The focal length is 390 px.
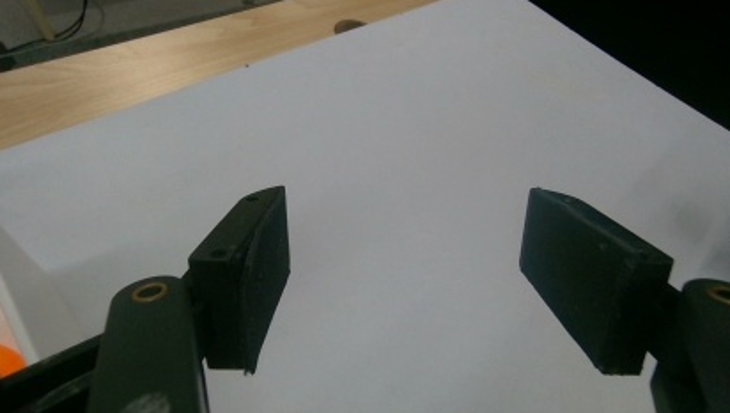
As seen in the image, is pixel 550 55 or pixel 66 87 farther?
pixel 550 55

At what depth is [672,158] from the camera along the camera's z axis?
383 millimetres

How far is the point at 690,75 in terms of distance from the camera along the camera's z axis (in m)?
0.524

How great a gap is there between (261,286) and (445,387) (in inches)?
6.94

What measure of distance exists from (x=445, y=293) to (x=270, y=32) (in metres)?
0.324

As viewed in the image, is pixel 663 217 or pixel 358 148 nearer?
pixel 358 148

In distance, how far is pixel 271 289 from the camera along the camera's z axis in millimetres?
89

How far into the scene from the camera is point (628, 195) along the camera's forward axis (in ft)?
1.121

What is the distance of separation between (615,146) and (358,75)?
0.262 meters

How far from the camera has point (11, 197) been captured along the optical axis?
236mm

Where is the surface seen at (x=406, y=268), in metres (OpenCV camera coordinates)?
(0.028, 0.042, 0.257)

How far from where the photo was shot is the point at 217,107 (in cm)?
30.6

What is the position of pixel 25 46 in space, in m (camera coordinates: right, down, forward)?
(-1.084, -0.510, 1.232)

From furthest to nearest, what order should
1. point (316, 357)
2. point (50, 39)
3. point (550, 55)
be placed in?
point (50, 39) → point (550, 55) → point (316, 357)

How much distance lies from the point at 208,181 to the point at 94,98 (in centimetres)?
14.3

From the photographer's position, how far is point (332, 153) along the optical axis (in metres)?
0.301

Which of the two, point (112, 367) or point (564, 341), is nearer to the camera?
point (112, 367)

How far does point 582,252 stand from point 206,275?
7.6 cm

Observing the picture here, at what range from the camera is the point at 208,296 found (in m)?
0.071

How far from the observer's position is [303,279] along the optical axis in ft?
0.784

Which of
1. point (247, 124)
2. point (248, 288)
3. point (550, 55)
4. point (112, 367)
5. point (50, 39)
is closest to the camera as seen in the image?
point (112, 367)

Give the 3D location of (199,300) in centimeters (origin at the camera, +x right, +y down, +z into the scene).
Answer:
(-3.1, 1.7, 7.1)

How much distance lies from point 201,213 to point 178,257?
33 mm
